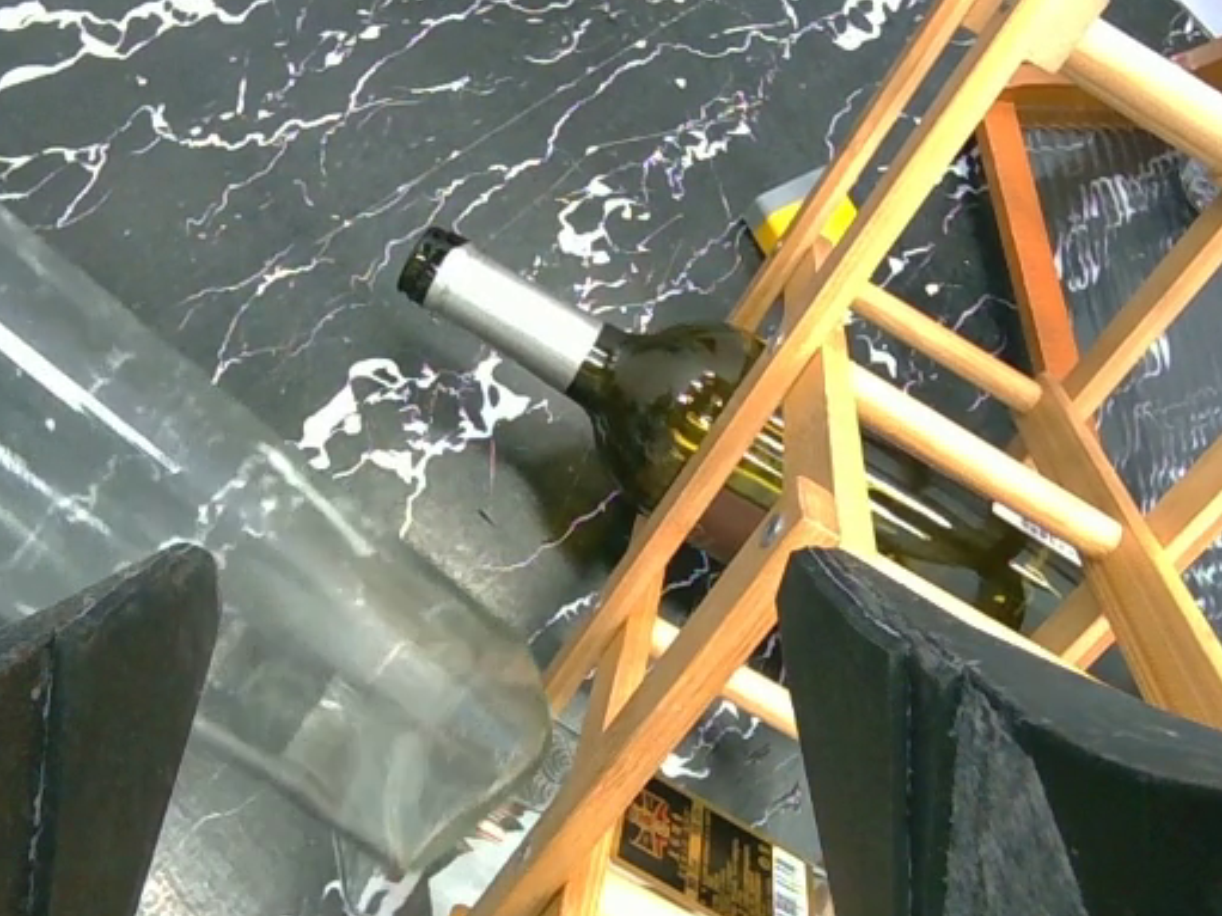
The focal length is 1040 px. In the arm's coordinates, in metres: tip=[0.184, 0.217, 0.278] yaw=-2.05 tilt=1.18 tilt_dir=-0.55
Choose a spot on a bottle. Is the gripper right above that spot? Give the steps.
Bottle: at (646, 381)
Spot straight below the gripper: (404, 693)
Gap right in the image ≈ 0.072 m
Gap up in the image ≈ 0.096 m
Image right, in the arm's axes = (cos(yaw), sin(yaw)) = (cos(-2.05), sin(-2.05)) = (-0.461, -0.887)
Image up, in the arm's axes = (-sin(yaw), cos(yaw)) = (0.887, -0.461)
Move = gap right × image right + gap up × image up = 0.072 × (-0.461, -0.887) + 0.096 × (0.887, -0.461) = (0.052, -0.108) m
New position = tip + move = (0.184, 0.217) + (0.052, -0.108) = (0.236, 0.109) m
Length of the move = √(0.052² + (-0.108)²) = 0.120 m
Lined up (within 0.02 m)? 0.120 ≥ 0.02, so no
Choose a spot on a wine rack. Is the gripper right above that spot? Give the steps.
Wine rack: at (1048, 46)
Spot straight below the gripper: (404, 693)
Gap right in the image ≈ 0.135 m
Gap up in the image ≈ 0.134 m
Image right, in the arm's axes = (cos(yaw), sin(yaw)) = (cos(-2.05), sin(-2.05)) = (-0.461, -0.887)
Image up, in the arm's axes = (-sin(yaw), cos(yaw)) = (0.887, -0.461)
Move = gap right × image right + gap up × image up = 0.135 × (-0.461, -0.887) + 0.134 × (0.887, -0.461) = (0.057, -0.182) m
New position = tip + move = (0.184, 0.217) + (0.057, -0.182) = (0.241, 0.035) m
Length of the move = √(0.057² + (-0.182)²) = 0.191 m
Lined up (within 0.02 m)? 0.191 ≥ 0.02, so no
